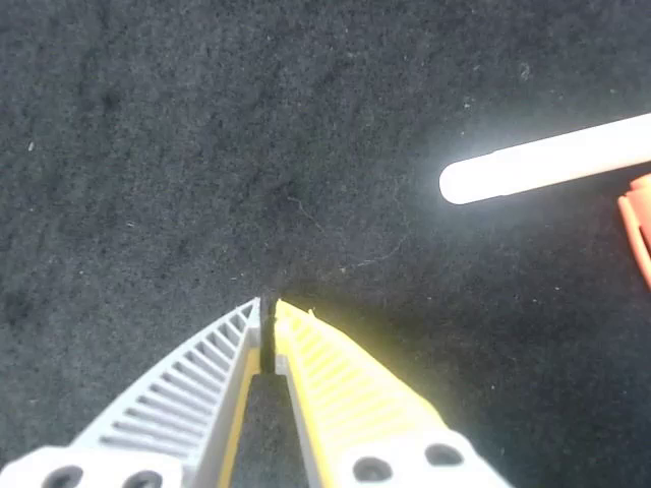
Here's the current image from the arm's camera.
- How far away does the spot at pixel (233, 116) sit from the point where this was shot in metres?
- Close to 0.15 m.
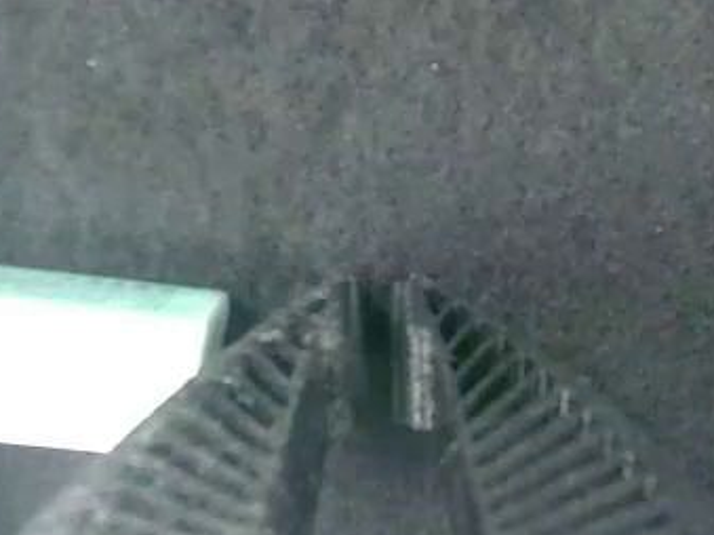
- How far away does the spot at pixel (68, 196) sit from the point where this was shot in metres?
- Close to 0.13 m.
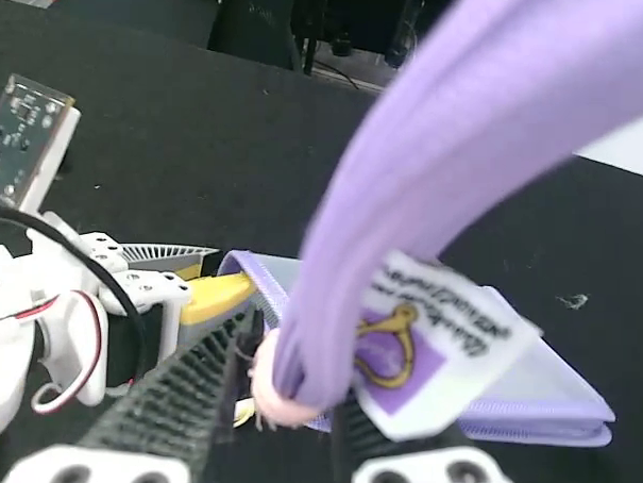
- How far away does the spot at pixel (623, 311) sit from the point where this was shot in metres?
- Close to 0.37 m.
